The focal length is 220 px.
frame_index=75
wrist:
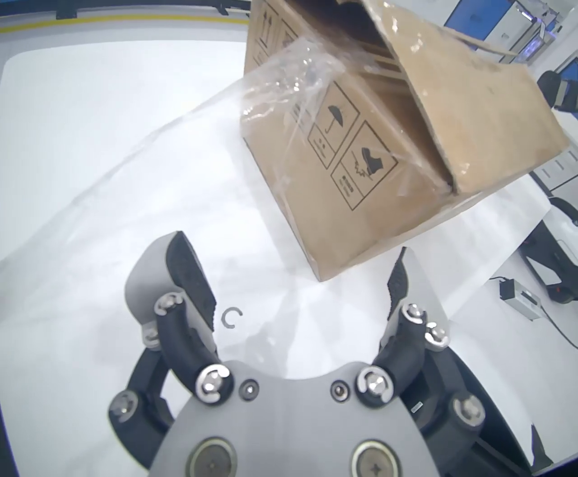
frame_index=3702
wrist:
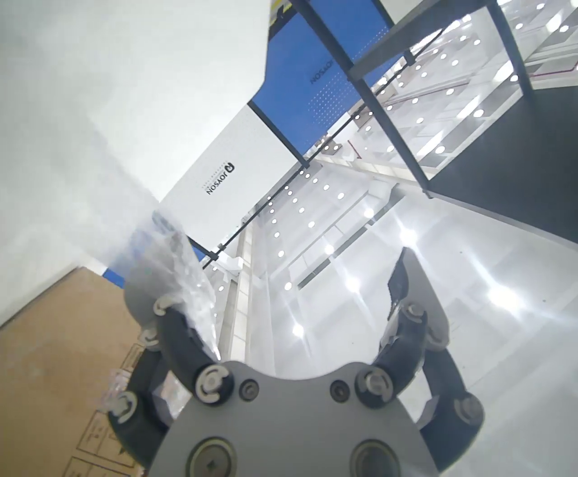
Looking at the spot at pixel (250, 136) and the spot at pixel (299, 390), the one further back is the spot at pixel (250, 136).
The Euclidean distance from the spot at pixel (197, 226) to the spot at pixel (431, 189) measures 226.3 centimetres.
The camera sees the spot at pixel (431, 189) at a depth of 54.1 centimetres.
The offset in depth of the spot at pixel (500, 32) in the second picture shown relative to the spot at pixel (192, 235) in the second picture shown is -193.7 centimetres.
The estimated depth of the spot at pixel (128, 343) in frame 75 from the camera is 16.4 centimetres.
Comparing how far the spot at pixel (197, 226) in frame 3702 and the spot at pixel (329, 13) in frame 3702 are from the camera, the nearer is the spot at pixel (329, 13) in frame 3702.
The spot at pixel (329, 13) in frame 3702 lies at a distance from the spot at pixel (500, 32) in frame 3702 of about 185.5 centimetres.
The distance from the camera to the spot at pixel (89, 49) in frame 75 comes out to 29.3 centimetres.
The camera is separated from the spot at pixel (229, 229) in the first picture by 23.3 centimetres.
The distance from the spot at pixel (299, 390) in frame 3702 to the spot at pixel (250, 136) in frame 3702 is 229.1 centimetres.
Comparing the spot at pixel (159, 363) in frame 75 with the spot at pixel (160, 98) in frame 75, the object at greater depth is the spot at pixel (160, 98) in frame 75.
